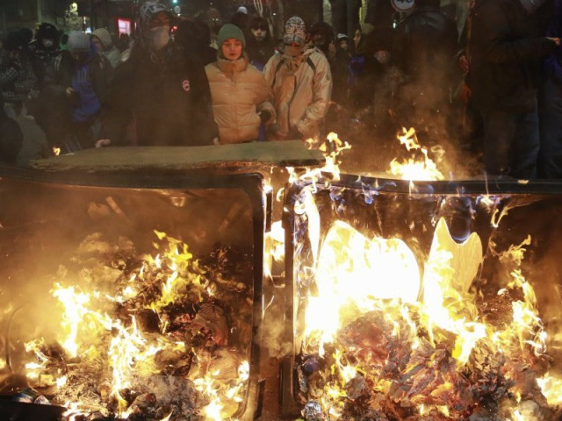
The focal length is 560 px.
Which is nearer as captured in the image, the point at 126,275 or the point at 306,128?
the point at 126,275

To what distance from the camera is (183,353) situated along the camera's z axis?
3665 millimetres

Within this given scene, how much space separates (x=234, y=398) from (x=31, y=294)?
5.18ft

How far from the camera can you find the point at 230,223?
4.10 m

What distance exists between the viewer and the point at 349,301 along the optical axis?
3.71 meters

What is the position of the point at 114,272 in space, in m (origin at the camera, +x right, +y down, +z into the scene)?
(-1.19, 0.44, 3.99)

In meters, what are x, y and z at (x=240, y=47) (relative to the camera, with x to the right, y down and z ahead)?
(-0.45, -1.80, 6.17)

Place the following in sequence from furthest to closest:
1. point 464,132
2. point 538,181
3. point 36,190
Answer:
point 464,132 > point 36,190 > point 538,181

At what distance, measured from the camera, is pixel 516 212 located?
373cm

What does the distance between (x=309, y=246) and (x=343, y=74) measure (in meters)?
6.30

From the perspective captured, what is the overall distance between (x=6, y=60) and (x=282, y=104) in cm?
536

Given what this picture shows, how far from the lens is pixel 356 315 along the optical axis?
11.9 feet

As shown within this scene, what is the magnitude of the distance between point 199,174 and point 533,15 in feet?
13.8

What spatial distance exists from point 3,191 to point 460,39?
229 inches

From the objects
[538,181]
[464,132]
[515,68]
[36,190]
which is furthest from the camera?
[464,132]

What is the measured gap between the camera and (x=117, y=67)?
22.5ft

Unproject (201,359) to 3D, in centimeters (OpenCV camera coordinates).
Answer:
(-52, 98, 367)

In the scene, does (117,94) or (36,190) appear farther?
(117,94)

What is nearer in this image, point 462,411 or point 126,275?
point 462,411

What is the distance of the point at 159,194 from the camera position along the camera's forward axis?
3584mm

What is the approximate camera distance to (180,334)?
12.3 ft

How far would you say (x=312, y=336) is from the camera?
364 cm

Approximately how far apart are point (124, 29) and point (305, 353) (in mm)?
27605
